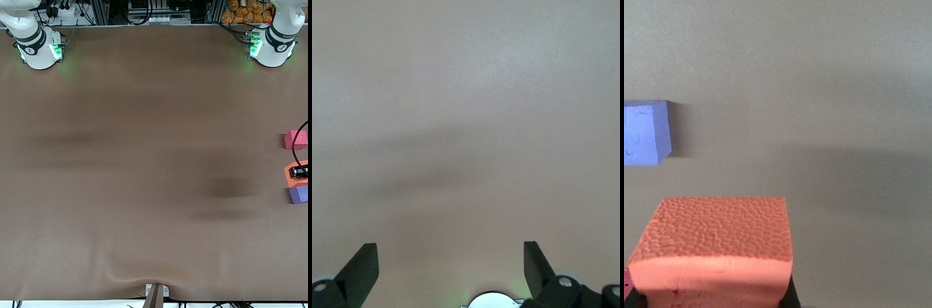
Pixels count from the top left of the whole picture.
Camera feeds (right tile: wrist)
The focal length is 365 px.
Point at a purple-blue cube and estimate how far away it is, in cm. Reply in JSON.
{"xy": [632, 132], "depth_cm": 35.4}
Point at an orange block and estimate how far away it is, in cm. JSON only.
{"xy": [712, 235], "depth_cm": 14.7}
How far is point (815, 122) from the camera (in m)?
0.398
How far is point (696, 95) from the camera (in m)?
0.398
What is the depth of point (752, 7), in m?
0.370
